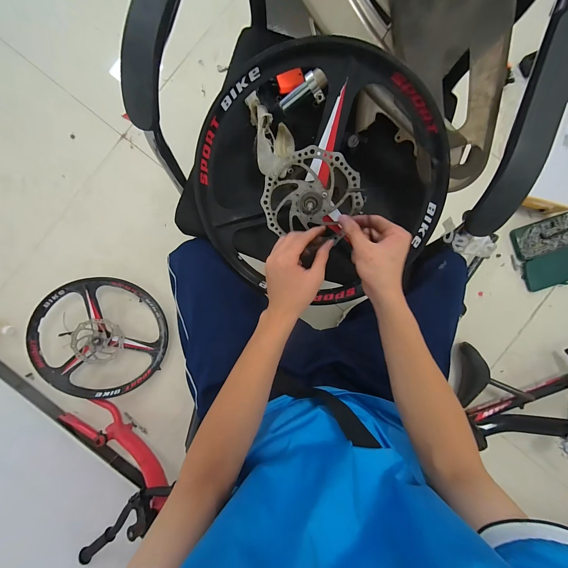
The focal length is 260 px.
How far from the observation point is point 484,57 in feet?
1.175

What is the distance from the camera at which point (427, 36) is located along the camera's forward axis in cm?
35.4

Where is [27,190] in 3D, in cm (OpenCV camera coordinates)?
(-93.4, -34.2, 95.6)

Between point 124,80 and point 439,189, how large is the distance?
0.469 meters

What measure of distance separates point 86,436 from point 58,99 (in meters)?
1.210

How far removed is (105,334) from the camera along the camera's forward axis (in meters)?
0.884

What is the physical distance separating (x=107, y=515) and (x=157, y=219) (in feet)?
3.244

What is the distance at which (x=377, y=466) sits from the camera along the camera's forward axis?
1.055 feet

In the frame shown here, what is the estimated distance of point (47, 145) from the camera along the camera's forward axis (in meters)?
0.968

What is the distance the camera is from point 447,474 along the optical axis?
0.306 metres

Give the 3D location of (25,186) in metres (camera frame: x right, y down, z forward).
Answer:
(-0.938, -0.353, 0.952)

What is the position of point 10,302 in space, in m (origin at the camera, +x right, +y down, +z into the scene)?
(-1.001, 0.066, 0.962)

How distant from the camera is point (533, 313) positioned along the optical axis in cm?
98.7

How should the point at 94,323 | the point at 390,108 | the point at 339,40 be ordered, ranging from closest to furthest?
1. the point at 339,40
2. the point at 390,108
3. the point at 94,323

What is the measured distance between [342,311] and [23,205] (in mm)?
1221

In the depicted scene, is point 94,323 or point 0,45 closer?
point 94,323

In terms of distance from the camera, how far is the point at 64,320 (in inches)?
37.65

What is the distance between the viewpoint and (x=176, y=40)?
2.947 ft

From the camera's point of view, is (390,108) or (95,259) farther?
(95,259)

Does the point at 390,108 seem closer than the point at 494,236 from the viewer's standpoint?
Yes

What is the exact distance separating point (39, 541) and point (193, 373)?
0.725 meters

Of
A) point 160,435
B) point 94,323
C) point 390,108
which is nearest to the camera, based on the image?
point 390,108

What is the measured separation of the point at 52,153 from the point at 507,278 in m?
1.748
